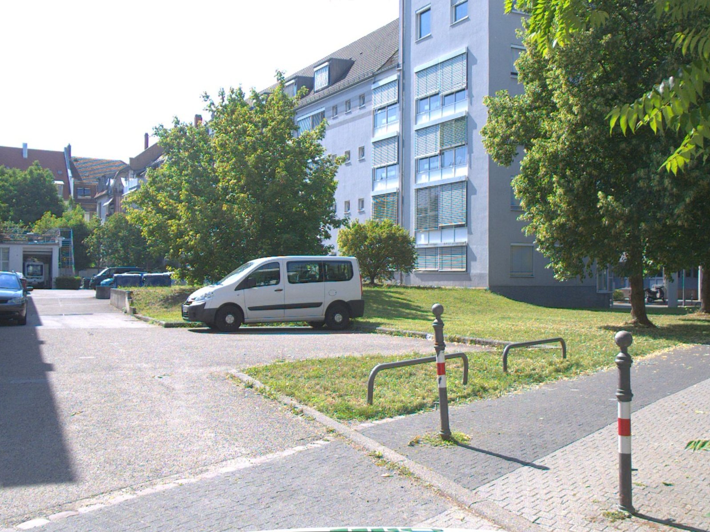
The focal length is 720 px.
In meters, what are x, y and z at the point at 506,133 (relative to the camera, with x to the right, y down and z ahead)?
(4.16, -3.47, 19.75)

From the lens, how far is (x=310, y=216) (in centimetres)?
2727

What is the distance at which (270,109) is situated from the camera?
94.7ft

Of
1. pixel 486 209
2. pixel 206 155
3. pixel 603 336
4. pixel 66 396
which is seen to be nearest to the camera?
pixel 66 396

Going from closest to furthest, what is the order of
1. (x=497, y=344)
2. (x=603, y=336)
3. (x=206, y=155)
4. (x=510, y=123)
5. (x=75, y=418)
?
1. (x=75, y=418)
2. (x=497, y=344)
3. (x=603, y=336)
4. (x=510, y=123)
5. (x=206, y=155)

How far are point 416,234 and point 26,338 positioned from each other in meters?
26.1

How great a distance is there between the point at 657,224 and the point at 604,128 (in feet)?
8.25

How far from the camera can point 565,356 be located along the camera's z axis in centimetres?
1134

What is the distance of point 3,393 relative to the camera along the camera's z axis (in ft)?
27.0

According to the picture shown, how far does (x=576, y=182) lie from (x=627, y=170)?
125 cm

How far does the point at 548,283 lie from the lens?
35684mm

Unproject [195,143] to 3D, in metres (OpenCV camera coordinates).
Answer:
(-6.29, -4.61, 28.18)

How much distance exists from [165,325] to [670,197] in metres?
13.2

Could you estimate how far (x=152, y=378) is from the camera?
9454 millimetres

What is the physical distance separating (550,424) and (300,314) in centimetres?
1279

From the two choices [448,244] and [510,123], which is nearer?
[510,123]

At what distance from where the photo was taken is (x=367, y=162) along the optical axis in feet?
143

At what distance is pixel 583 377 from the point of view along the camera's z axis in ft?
32.2

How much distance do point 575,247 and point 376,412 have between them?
43.3 feet

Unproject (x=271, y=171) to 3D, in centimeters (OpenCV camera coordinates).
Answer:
(-310, -334, 2652)

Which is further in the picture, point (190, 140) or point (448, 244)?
point (448, 244)

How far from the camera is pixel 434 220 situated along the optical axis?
37.8 metres

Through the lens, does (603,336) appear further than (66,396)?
Yes
